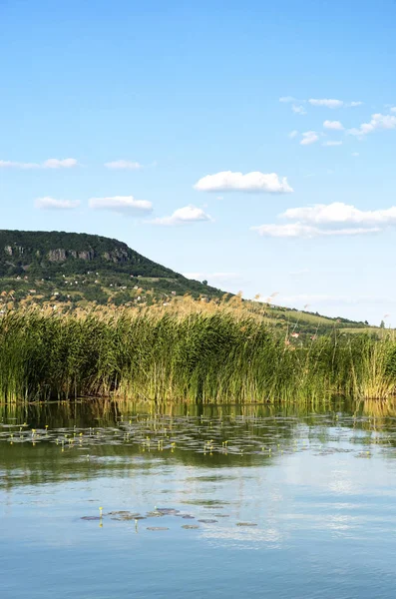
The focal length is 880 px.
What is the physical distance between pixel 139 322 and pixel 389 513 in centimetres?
1411

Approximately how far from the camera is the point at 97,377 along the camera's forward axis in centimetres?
2178

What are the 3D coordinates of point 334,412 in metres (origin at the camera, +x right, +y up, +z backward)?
(2.91, -2.41, -18.70)

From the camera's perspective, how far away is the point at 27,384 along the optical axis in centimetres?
1969

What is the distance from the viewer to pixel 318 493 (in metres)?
9.30

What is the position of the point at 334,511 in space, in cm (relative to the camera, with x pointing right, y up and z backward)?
(131, -203, -840)

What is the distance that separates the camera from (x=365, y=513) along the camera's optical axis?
834 centimetres

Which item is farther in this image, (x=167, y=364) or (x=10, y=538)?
(x=167, y=364)

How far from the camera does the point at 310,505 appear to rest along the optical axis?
8.67 metres

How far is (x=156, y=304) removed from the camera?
23.1m

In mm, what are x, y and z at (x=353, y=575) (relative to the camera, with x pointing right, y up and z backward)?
(1126, -1997, -6348)

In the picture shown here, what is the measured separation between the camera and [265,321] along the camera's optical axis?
21781 millimetres

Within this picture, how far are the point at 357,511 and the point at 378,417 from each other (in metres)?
9.44

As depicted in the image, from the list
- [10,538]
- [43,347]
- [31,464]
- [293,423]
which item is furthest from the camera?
[43,347]

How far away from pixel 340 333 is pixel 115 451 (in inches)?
523

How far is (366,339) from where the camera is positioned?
929 inches

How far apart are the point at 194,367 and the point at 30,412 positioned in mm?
4370

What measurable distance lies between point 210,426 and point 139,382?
6063 millimetres

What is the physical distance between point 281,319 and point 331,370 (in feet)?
6.20

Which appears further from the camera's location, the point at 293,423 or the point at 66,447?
the point at 293,423

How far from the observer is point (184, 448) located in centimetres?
1242

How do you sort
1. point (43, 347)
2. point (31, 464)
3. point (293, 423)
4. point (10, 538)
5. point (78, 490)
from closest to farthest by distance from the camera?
point (10, 538), point (78, 490), point (31, 464), point (293, 423), point (43, 347)
